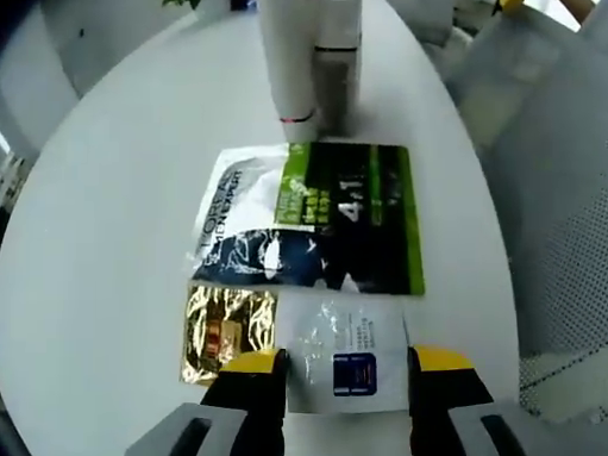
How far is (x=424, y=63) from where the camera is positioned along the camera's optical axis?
0.269 meters

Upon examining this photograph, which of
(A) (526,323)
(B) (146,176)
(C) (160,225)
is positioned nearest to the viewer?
(A) (526,323)

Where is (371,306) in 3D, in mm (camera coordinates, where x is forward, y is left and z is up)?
(133, -38, -44)

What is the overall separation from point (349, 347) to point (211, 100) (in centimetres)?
30.2

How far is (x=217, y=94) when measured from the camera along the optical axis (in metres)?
0.277

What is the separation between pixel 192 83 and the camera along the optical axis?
31.5 cm

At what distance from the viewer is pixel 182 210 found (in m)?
0.190

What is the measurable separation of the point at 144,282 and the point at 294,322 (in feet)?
0.402

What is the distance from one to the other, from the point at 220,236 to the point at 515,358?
216 mm

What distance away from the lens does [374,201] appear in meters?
0.166

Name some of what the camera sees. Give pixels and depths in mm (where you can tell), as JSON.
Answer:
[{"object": "gold sachet", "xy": [223, 332], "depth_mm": 139}, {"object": "white table", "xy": [112, 187]}, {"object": "bottle", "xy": [336, 56], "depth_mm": 136}, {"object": "tall white tube", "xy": [284, 33], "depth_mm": 112}, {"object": "blue label", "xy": [344, 360], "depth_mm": 112}, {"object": "white mesh chair", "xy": [600, 187]}]

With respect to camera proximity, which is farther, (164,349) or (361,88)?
(361,88)

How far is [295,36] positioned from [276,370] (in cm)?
16.9

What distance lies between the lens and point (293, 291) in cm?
14.6

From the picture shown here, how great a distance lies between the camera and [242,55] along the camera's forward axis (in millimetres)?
342

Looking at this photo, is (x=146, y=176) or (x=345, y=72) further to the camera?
(x=146, y=176)

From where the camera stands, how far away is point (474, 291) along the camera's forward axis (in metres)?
0.128

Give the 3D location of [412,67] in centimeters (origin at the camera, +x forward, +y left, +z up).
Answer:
(26.4, -13.5, 21.8)
